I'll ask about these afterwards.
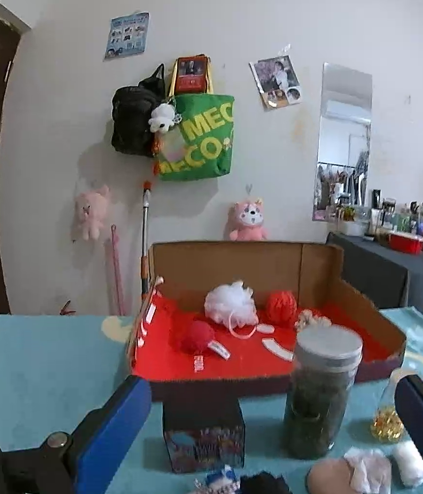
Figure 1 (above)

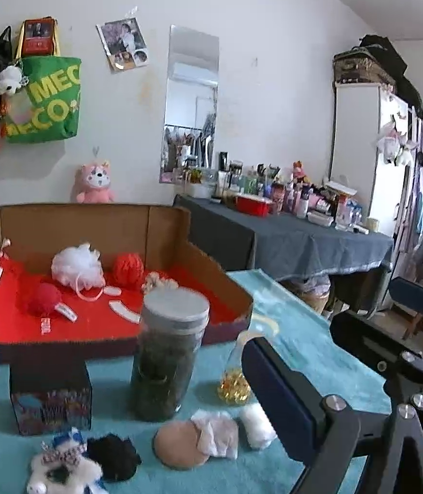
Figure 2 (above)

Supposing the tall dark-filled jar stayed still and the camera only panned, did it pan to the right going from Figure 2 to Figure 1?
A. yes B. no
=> B
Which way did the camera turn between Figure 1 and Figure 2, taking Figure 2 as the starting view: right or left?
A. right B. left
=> B
